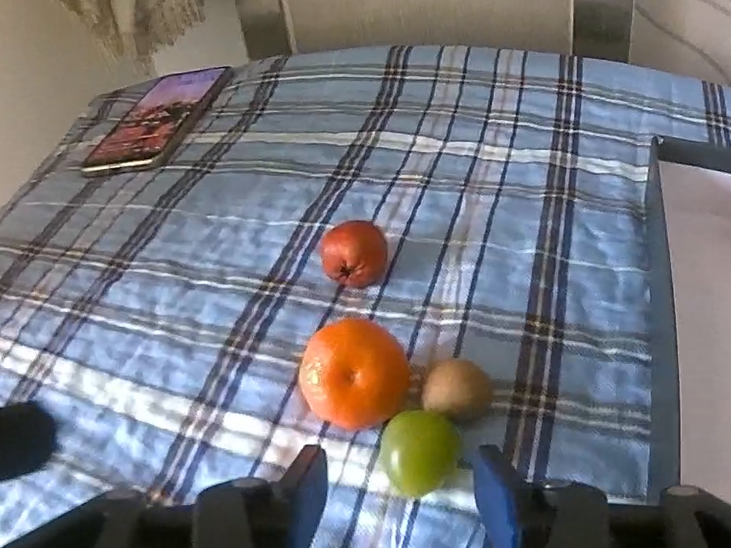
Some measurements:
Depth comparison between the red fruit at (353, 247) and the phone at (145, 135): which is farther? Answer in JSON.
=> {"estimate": "phone"}
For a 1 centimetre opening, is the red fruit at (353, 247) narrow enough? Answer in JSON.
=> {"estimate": false}
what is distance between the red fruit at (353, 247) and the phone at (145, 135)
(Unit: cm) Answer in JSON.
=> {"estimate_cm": 25.8}
